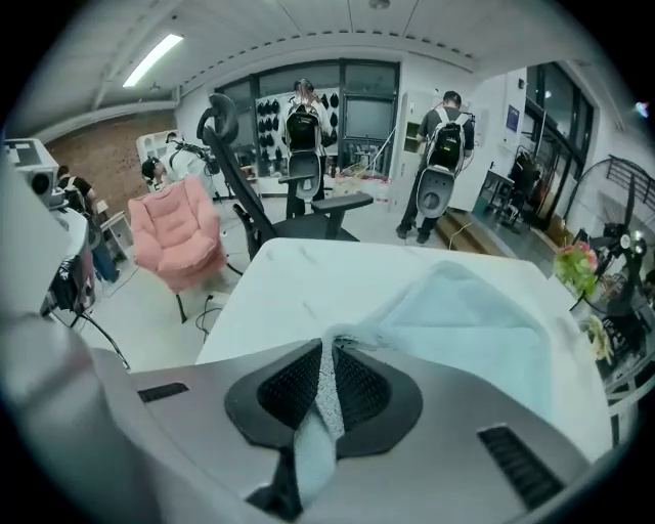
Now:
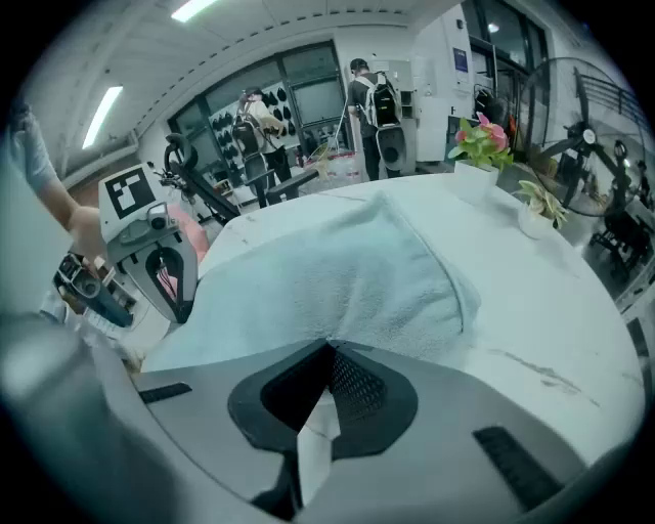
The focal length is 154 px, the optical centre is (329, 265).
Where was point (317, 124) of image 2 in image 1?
[359, 140]
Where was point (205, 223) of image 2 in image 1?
[218, 201]
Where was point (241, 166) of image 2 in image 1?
[273, 157]
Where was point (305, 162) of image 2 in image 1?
[337, 174]
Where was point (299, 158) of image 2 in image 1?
[332, 168]
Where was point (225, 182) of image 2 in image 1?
[252, 168]
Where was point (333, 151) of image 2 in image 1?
[368, 172]
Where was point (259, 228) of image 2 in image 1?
[326, 284]
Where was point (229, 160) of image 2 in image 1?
[263, 148]
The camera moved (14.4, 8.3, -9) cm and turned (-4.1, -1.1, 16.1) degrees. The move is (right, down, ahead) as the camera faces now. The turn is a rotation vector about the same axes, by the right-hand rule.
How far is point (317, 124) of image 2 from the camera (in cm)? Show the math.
Match in image 1: (359, 140)
Lens distortion: too large to triangulate
Depth by eye ≈ 216.4 cm
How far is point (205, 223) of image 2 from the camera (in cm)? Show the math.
Match in image 1: (218, 201)
Lens distortion: too large to triangulate
Depth by eye ≈ 279.0 cm
